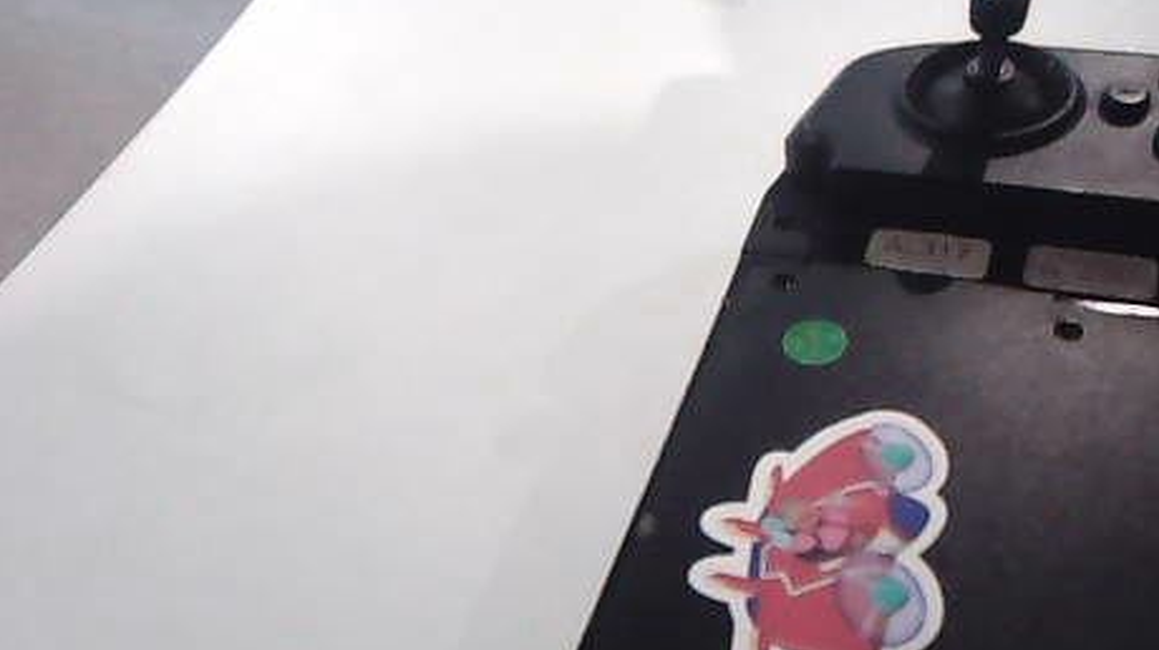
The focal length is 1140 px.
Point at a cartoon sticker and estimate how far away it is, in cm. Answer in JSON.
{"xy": [827, 585], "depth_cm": 15.3}
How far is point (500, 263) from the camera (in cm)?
23.4
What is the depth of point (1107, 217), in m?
0.188
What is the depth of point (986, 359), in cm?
17.9
